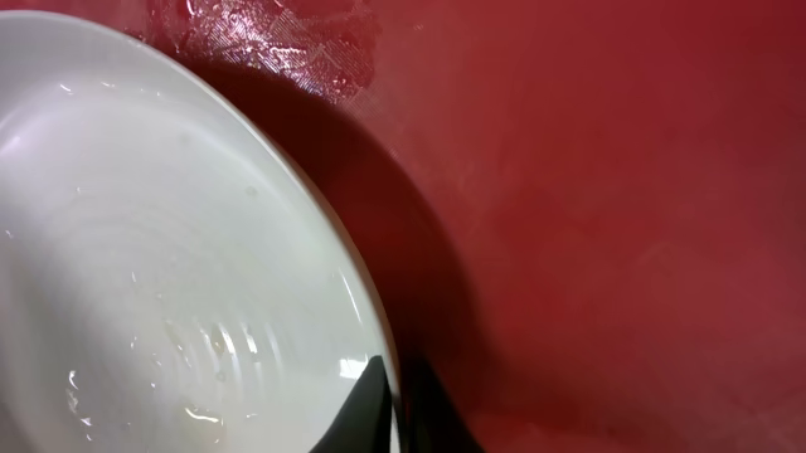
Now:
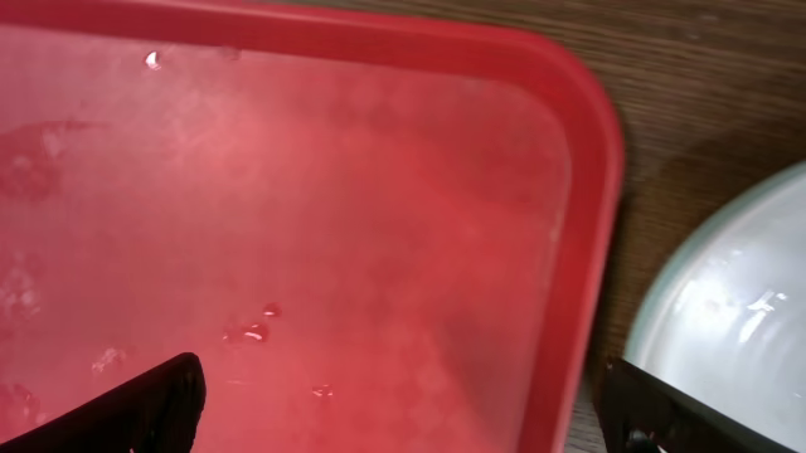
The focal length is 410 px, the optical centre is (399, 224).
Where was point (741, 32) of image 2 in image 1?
out of view
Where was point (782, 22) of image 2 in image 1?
out of view
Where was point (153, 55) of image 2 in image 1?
out of view
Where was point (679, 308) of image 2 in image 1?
out of view
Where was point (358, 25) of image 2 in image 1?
out of view
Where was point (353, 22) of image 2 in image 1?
out of view
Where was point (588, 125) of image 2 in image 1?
out of view
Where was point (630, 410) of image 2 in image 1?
on the gripper
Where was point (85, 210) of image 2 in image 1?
[444, 104]
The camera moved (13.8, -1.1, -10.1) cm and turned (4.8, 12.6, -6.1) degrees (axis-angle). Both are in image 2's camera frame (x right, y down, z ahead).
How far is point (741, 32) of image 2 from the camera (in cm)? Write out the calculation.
Same point in image 1: out of view, so can't triangulate
Depth by eye ≈ 15.4 cm
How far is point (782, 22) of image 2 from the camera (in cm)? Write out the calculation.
Same point in image 1: out of view, so can't triangulate
Depth by eye ≈ 15.3 cm
